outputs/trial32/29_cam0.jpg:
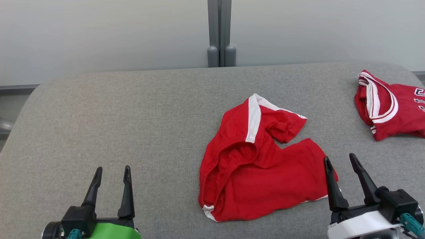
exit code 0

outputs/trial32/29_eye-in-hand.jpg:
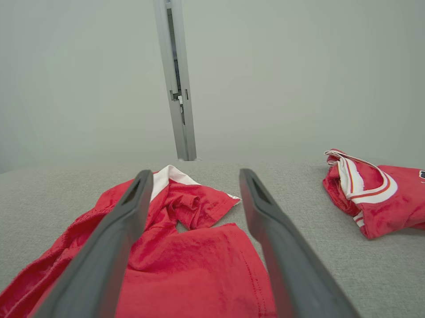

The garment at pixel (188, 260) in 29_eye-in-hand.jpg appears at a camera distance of 24.5 centimetres.
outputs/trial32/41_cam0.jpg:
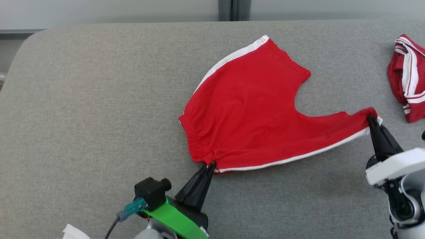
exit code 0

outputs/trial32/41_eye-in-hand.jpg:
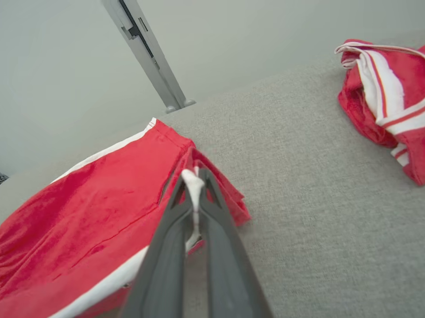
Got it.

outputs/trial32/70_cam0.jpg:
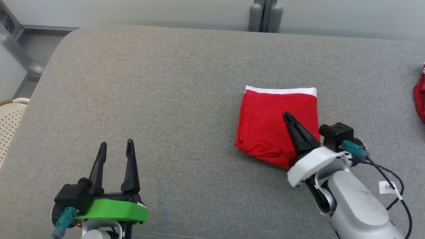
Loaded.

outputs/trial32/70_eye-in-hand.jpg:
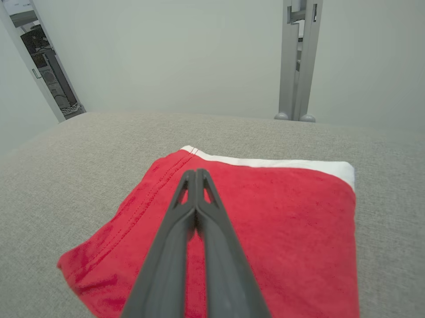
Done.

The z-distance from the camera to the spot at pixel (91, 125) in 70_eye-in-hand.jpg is 45.2 centimetres.
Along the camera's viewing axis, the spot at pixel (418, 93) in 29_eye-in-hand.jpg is 69.4 centimetres out.
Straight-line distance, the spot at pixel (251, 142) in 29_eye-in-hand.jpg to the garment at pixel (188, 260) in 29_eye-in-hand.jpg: 61.2 centimetres.
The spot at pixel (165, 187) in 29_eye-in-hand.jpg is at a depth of 33.6 centimetres.
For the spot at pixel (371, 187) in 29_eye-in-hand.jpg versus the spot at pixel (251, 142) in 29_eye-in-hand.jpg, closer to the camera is the spot at pixel (371, 187) in 29_eye-in-hand.jpg.
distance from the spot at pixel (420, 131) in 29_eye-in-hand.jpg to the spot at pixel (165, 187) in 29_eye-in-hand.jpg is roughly 85.6 centimetres
